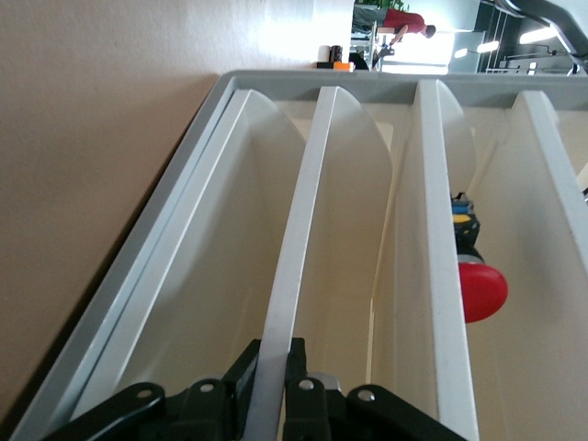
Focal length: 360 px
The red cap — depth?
Its depth is about 16.6 centimetres.
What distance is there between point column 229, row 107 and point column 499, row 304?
Somewhere around 20.6 centimetres.
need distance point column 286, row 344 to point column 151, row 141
Roughly 13.3 centimetres in a straight line.
